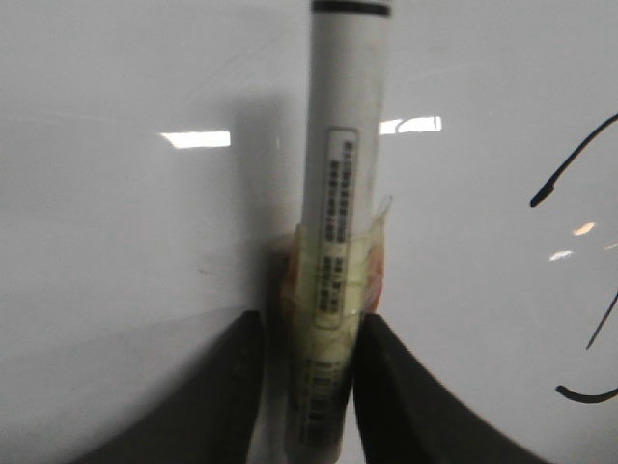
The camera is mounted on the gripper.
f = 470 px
Which is farther from the spot the photo was taken from, the spot at pixel x=472, y=136 or the spot at pixel x=276, y=57?

spot at pixel x=472, y=136

the depth at the spot at pixel x=354, y=400, in centimeters? Leave out the unit.

10.9

Estimate how far from the lens the spot at pixel x=125, y=395 is. I need it in centimeters. Leave out the unit.

10.4

At what distance from the camera does the spot at pixel x=169, y=387 appear, in centimeters? Leave out the unit.

10.4

Camera-to-spot at pixel x=311, y=286 range, in centimeters? Leave out the unit.

9.1

distance from camera to the spot at pixel x=498, y=410, in centimeters? Leave out the unit.

15.1

